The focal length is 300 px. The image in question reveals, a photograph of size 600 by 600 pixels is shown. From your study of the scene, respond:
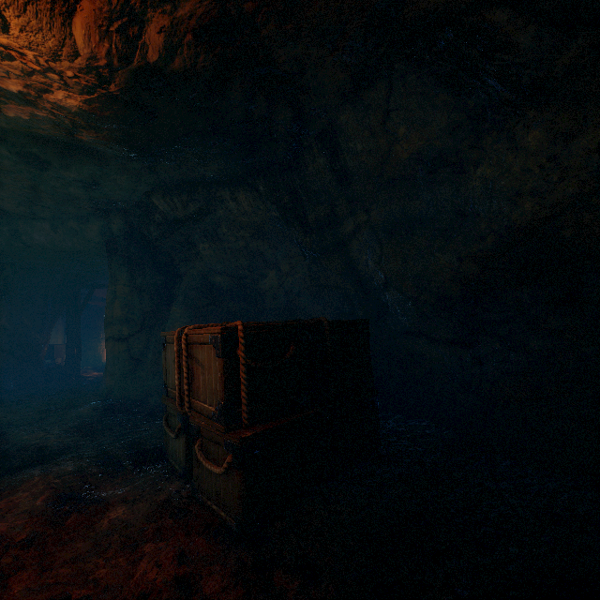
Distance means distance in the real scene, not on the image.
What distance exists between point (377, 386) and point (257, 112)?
5221 mm

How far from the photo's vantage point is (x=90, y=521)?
275 centimetres

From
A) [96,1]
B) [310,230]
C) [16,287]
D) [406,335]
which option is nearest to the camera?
[96,1]

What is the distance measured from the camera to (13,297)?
1120cm

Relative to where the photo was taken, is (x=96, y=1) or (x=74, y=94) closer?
(x=96, y=1)

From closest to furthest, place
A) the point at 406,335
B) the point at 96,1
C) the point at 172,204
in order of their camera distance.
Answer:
the point at 96,1, the point at 406,335, the point at 172,204

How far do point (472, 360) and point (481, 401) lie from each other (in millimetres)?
669

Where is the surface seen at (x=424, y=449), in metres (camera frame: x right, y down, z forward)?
(1.57, 1.89, 3.80)

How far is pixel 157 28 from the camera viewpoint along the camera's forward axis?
319 centimetres

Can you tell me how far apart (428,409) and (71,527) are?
4677 millimetres

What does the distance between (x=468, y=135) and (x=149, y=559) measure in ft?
18.5

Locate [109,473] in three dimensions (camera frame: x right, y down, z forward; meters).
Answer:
(-2.29, 2.09, 3.60)

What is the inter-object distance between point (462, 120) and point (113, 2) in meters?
4.10

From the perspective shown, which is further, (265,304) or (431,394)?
(265,304)

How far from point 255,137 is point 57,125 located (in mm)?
2926

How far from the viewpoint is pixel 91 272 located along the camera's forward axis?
488 inches

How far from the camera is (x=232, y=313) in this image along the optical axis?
8.66 m

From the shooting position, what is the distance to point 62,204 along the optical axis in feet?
25.5

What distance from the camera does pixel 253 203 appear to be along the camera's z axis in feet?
23.1

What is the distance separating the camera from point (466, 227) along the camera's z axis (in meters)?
4.37

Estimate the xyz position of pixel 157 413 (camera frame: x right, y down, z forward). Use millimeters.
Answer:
(-3157, 2515, 6625)

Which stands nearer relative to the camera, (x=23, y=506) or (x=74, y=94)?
(x=23, y=506)

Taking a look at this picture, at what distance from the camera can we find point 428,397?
4945mm
